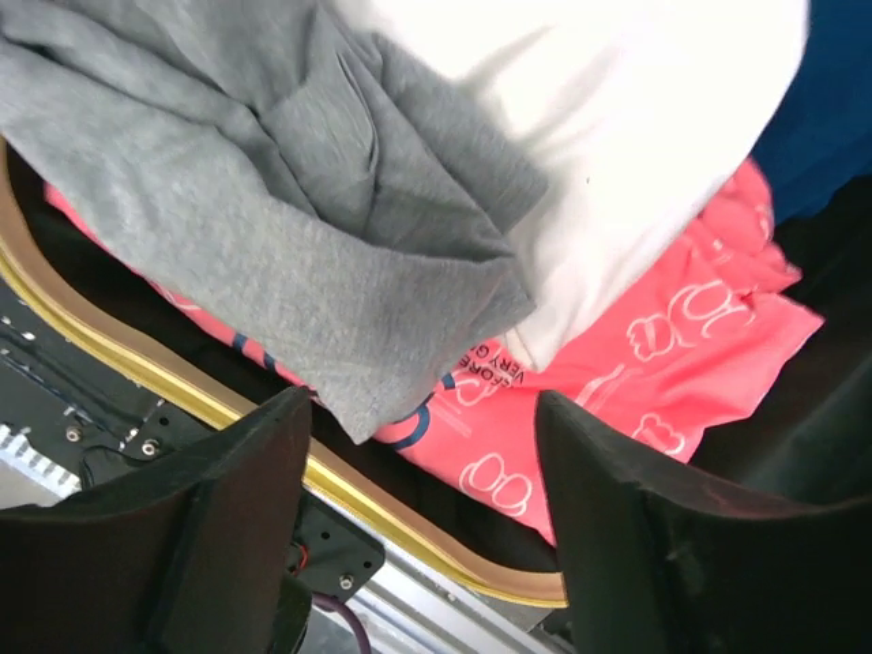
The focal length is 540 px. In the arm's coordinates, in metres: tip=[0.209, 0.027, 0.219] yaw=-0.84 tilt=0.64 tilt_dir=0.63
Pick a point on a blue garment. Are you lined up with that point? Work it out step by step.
Blue garment: pixel (812, 149)
Spot straight below the gripper: (409, 329)
Gap right in the picture ≈ 0.193 m
Gap up in the picture ≈ 0.078 m
Picture right, in the arm's axes = (cos(yaw), sin(yaw)) = (cos(-0.84), sin(-0.84)) = (0.667, -0.745)
Picture up, in the arm's axes = (-sin(yaw), cos(yaw)) = (0.745, 0.667)
Move = gap right × picture right + gap up × picture up = 0.193 × (0.667, -0.745) + 0.078 × (0.745, 0.667) = (0.187, -0.092) m
Target = tip + move = (0.209, 0.027) + (0.187, -0.092) = (0.396, -0.065) m
Distance to move = √(0.187² + (-0.092)²) = 0.208 m
Lined up (within 0.02 m)? 0.208 ≥ 0.02, so no
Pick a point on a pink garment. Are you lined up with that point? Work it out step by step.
Pink garment: pixel (686, 354)
Spot straight below the gripper: (409, 329)
Gap right in the picture ≈ 0.147 m
Gap up in the picture ≈ -0.026 m
Picture right, in the arm's axes = (cos(yaw), sin(yaw)) = (cos(-0.84), sin(-0.84)) = (0.667, -0.745)
Picture up, in the arm's axes = (-sin(yaw), cos(yaw)) = (0.745, 0.667)
Move = gap right × picture right + gap up × picture up = 0.147 × (0.667, -0.745) + (-0.026) × (0.745, 0.667) = (0.079, -0.127) m
Target = tip + move = (0.209, 0.027) + (0.079, -0.127) = (0.288, -0.100) m
Distance to move = √(0.079² + (-0.127)²) = 0.150 m
Lined up (within 0.02 m)? 0.150 ≥ 0.02, so no
